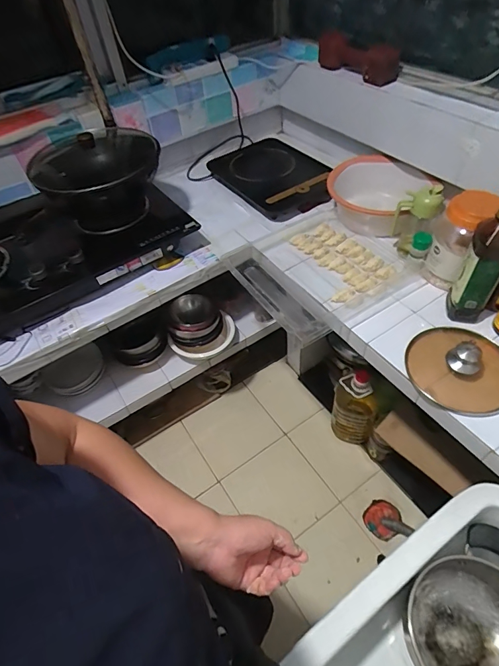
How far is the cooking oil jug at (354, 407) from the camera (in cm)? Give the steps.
Opposite edges: (360, 369), (351, 444)
Physical size ≈ 25.8 cm
Apparent size = √((360 - 351)² + (444 - 369)²) = 76 px
Focal length ≈ 380 px
Distance from the camera = focal length × physical size / apparent size = 380 × 25.8 / 76 = 129.0 cm
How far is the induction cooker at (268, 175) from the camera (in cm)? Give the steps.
Opposite edges: (222, 155), (317, 206)
Physical size ≈ 34.8 cm
Apparent size = √((317 - 222)² + (206 - 155)²) = 108 px
Distance from the camera = focal length × physical size / apparent size = 380 × 34.8 / 108 = 122.4 cm
